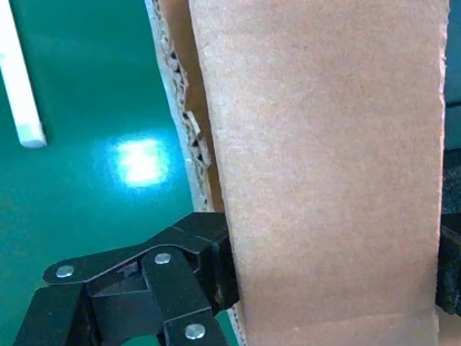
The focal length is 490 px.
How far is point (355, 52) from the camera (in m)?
0.109
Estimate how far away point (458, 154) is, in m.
0.432
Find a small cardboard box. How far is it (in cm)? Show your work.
Position in the image: (327, 149)
Edge pixels: (216, 154), (440, 154)
Apparent size = 440 - 216 = 224 px
Real size: about 5.4 cm
Depth = focal length * real size / apparent size = 490 * 5.4 / 224 = 11.8 cm
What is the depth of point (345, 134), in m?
0.116
